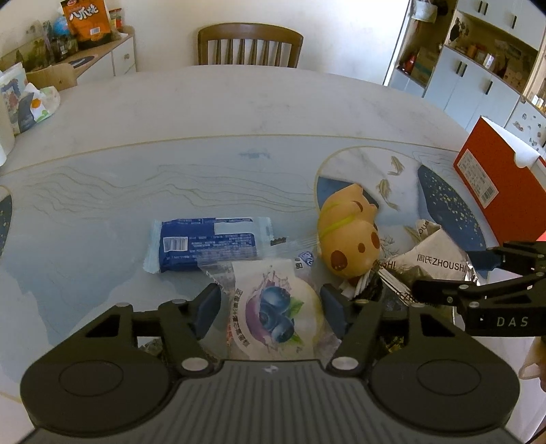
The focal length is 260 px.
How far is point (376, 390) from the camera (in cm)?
4.7
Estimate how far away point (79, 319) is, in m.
0.147
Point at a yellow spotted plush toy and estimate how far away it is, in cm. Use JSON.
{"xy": [349, 245], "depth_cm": 16.6}
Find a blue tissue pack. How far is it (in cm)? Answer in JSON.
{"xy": [179, 242], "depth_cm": 18.5}
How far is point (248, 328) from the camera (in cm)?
12.5
